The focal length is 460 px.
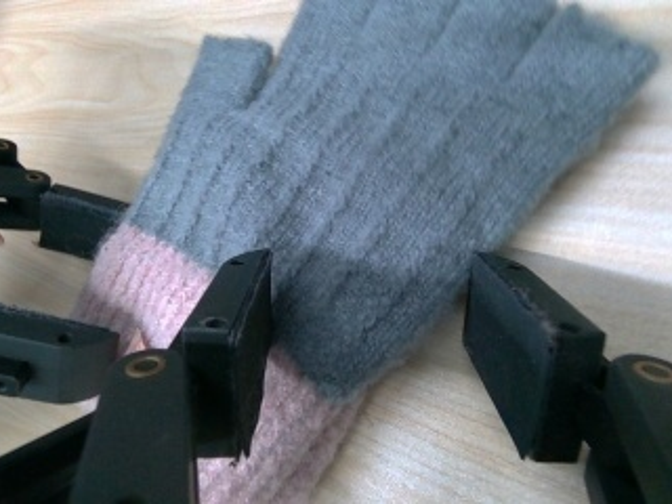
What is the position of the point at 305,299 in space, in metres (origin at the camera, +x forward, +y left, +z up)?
(0.101, 0.007, -0.010)

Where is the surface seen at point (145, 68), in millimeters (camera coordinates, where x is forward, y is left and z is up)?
(200, 85, 82)

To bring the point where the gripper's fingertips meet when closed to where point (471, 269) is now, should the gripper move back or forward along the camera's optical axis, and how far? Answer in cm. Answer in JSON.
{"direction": "back", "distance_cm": 2.4}

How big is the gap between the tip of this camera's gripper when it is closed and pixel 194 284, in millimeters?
44

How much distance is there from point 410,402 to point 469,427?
0.015 m

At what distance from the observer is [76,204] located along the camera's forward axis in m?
0.148

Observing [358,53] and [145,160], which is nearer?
[358,53]

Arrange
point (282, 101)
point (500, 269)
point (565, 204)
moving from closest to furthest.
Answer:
point (500, 269)
point (565, 204)
point (282, 101)

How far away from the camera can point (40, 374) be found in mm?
104

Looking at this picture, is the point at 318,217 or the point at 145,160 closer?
the point at 318,217

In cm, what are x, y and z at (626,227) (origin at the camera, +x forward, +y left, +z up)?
(9.8, -6.2, 0.5)

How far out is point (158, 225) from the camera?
0.442ft

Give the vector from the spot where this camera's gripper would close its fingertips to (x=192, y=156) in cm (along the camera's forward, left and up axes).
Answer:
(2.4, 5.0, 3.8)

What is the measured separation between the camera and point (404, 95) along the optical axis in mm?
104

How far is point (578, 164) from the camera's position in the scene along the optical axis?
0.338 feet

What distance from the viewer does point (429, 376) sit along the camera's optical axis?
11.1 cm

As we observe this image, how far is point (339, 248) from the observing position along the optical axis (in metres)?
0.100

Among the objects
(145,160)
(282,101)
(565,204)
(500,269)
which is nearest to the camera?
(500,269)

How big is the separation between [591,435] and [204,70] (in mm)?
151

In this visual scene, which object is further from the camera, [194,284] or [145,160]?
[145,160]

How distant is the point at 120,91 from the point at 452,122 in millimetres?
171

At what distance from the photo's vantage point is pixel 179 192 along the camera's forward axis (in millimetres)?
133

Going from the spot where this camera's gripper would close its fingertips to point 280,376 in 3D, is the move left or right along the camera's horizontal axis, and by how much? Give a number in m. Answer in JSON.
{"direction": "left", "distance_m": 0.018}

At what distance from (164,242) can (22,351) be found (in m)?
0.046

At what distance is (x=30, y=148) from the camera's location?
23.6 centimetres

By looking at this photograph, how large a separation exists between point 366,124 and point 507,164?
0.033m
